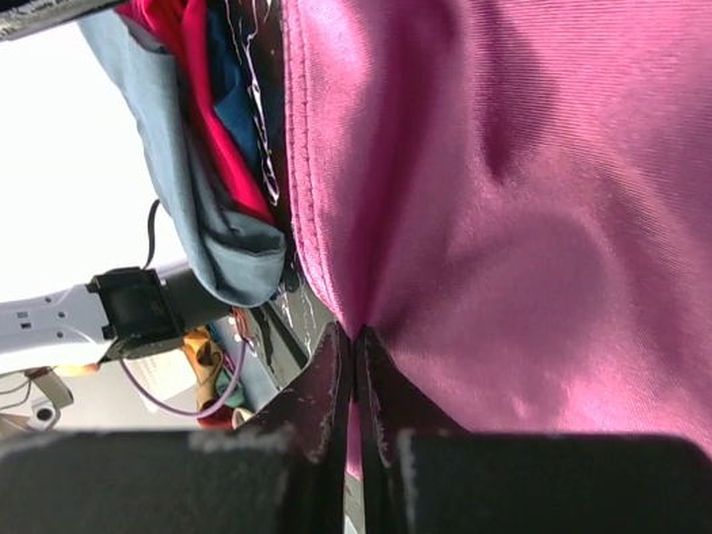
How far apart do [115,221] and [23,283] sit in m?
0.166

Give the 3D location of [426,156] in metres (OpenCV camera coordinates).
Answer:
(0.017, -0.027, 0.130)

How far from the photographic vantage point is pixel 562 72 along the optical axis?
111 mm

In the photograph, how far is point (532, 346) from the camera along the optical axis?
14.4cm

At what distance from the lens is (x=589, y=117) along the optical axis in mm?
112

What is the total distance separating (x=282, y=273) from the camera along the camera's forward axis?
1.307 ft

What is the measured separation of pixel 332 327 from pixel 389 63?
6.5cm

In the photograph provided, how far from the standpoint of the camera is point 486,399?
0.505 feet

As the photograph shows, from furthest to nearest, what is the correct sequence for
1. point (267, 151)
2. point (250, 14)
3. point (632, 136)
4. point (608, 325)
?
point (267, 151) > point (250, 14) > point (608, 325) > point (632, 136)

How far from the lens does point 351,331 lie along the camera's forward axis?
0.433 feet

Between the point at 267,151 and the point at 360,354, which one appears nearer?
the point at 360,354

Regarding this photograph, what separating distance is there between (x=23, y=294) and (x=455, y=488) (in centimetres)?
94.2

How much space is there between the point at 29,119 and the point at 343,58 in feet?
2.285

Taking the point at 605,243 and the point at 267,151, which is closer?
the point at 605,243

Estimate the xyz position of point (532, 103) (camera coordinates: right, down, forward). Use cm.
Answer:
(3.9, -3.6, 11.7)

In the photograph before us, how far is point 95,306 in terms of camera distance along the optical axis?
0.483 meters

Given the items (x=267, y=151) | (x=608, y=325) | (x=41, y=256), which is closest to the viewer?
(x=608, y=325)

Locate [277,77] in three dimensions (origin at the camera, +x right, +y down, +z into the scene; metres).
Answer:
(-0.040, -0.096, 0.270)

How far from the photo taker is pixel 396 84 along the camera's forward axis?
124mm

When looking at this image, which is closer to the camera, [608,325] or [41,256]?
[608,325]

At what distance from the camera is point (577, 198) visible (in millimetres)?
121

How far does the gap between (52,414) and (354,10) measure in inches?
35.25
